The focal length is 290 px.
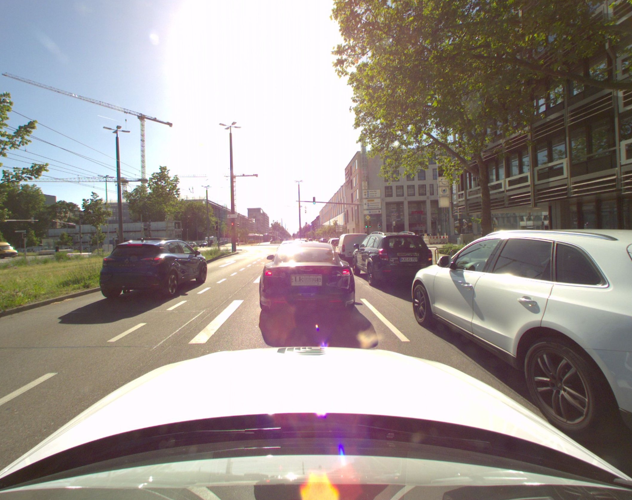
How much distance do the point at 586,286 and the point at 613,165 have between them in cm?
1998

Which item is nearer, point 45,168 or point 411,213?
point 45,168

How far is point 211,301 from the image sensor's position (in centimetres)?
708

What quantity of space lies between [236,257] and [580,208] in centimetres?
2542

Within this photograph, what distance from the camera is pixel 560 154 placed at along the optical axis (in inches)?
778

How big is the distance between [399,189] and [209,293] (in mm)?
65441

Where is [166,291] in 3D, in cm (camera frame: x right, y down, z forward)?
(-383, 103, 719)

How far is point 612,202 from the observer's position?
868 inches

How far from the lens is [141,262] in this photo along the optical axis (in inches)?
266

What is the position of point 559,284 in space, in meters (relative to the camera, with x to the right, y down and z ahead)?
(2.05, 0.28, 2.62)

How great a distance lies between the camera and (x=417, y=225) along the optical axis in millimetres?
73700

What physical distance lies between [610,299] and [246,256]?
2423cm

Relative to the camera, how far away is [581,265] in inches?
101

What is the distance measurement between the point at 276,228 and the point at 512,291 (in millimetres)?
71967

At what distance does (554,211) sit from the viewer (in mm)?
20395

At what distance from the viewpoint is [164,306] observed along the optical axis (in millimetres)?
6560

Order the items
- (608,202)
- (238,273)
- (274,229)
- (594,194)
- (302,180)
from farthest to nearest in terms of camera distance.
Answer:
(274,229)
(302,180)
(608,202)
(594,194)
(238,273)

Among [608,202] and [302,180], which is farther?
[302,180]

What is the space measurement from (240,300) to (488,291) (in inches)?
213

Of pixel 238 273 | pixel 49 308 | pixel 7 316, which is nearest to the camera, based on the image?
pixel 7 316

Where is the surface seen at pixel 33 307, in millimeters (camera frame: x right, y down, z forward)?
(-6438, 1289, 6214)

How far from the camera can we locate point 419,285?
532 centimetres

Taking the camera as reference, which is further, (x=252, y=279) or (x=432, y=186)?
(x=432, y=186)
